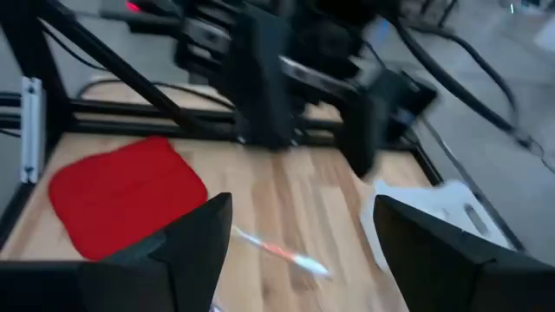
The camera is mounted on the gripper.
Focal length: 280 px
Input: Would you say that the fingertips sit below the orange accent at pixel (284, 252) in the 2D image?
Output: No
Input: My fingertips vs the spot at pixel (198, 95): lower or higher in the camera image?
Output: Lower
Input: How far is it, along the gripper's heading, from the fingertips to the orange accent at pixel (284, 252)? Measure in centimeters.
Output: Approx. 25.0 cm
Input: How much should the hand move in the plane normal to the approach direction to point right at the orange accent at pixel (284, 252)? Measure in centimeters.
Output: 0.1 cm to the left, 22.8 cm down
